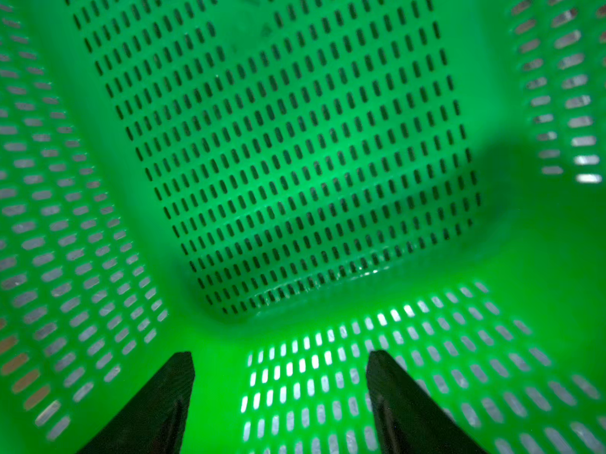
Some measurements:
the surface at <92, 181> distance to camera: 0.15 m
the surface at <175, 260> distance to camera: 0.18 m
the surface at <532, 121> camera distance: 0.15 m
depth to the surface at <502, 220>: 0.17 m
